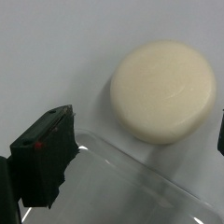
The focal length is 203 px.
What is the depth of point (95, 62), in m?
0.17
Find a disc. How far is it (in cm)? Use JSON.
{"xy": [163, 91], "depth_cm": 12.2}
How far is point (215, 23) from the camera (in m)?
0.17
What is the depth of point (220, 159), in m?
0.14
